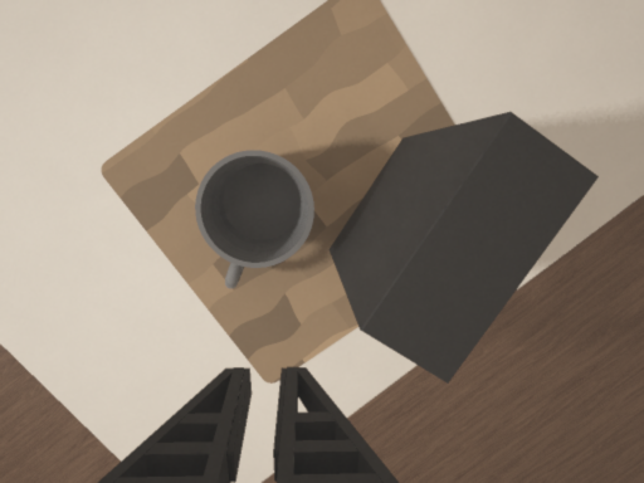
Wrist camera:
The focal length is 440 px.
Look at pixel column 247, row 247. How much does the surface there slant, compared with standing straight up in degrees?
5
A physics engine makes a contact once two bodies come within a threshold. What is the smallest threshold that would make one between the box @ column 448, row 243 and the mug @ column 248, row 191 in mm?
31
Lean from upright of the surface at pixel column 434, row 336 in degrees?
90
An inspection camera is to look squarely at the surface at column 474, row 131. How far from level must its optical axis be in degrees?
0
